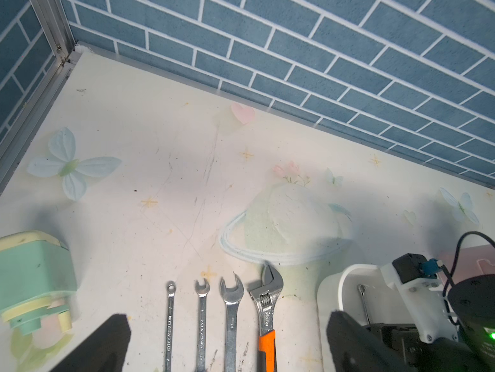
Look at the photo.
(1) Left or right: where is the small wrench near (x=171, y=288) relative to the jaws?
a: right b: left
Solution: b: left
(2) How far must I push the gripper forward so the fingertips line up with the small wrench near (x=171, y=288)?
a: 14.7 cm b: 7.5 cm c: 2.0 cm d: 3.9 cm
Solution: a: 14.7 cm
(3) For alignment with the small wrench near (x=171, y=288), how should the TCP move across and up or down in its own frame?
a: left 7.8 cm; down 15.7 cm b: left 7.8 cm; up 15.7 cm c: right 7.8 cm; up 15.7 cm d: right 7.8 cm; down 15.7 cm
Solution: a: left 7.8 cm; down 15.7 cm
